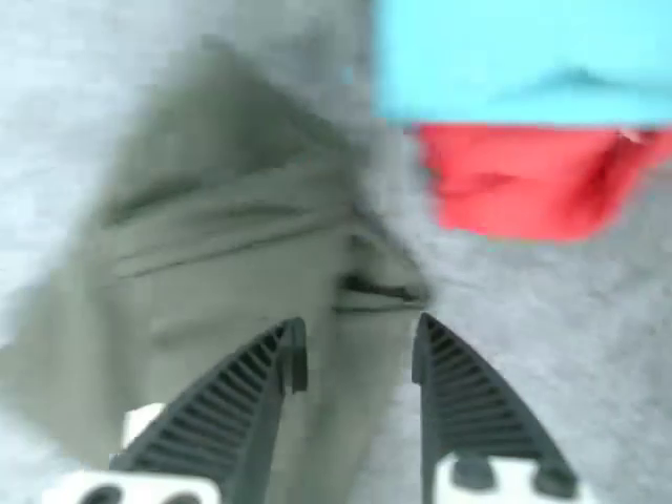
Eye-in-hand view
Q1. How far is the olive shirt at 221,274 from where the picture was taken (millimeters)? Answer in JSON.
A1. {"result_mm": 206}

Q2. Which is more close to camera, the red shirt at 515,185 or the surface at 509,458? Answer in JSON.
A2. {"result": "surface at 509,458"}

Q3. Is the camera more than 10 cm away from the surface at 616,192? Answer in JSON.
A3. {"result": true}

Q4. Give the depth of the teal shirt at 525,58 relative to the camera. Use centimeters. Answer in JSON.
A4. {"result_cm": 13.1}

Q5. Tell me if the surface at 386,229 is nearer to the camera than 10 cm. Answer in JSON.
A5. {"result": false}

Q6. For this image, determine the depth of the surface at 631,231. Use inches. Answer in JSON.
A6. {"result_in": 7.6}

